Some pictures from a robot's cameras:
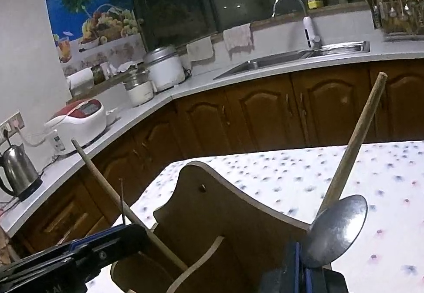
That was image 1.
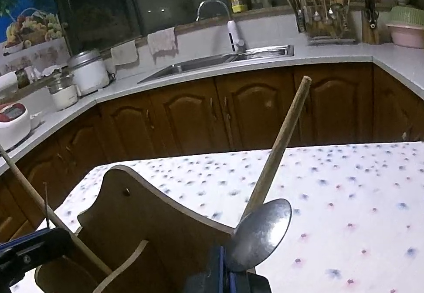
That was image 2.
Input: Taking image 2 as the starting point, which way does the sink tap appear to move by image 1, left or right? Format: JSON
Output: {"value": "right"}
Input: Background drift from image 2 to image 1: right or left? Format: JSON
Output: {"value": "right"}
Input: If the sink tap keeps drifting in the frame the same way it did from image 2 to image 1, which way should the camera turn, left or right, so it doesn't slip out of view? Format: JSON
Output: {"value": "right"}
